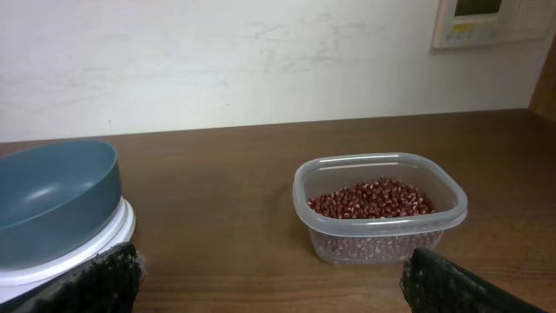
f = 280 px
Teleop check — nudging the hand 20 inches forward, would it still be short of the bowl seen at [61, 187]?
No
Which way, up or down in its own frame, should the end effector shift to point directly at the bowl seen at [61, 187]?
Down
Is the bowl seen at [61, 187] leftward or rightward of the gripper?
Left
